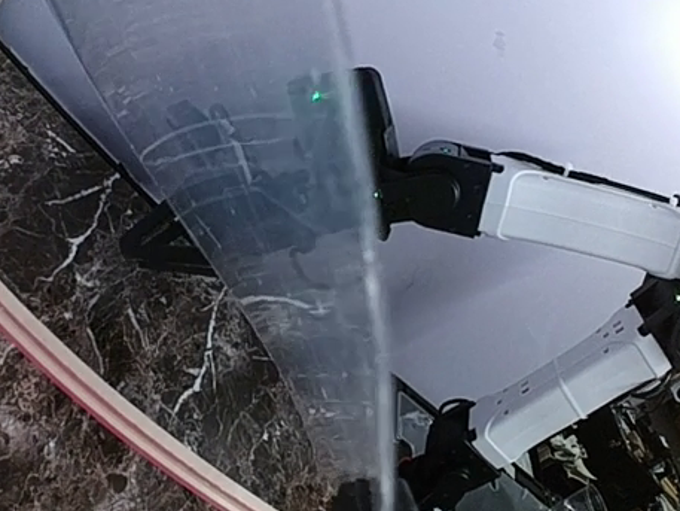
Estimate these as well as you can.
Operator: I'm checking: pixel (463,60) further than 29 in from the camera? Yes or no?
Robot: No.
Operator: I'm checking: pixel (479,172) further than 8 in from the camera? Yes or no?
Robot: Yes.
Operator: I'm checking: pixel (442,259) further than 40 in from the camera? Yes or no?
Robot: No.
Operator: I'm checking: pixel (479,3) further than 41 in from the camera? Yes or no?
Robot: No.
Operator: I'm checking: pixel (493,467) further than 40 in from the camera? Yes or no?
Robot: No.
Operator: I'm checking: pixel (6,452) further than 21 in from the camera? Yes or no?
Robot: No.
